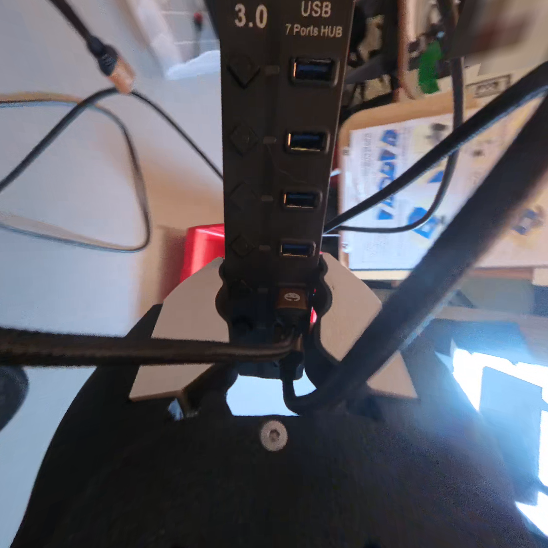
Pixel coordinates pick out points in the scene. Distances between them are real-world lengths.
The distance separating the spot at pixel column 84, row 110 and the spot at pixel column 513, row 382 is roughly 67 cm.
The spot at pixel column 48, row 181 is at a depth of 26 cm.
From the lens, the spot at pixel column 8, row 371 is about 24 cm away.
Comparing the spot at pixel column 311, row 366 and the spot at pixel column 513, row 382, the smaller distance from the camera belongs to the spot at pixel column 311, row 366.
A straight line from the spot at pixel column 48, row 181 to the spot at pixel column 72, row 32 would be 18 cm long.
